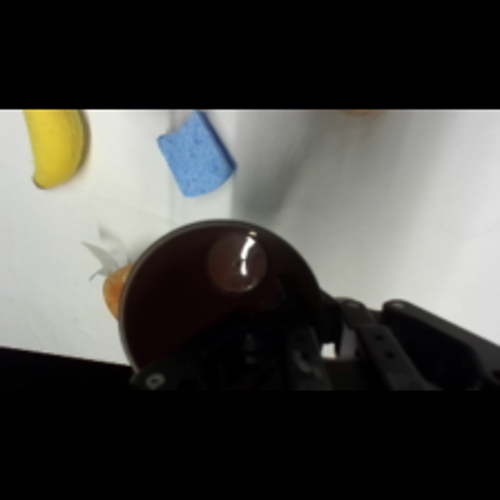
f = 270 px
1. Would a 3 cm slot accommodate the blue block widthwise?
no
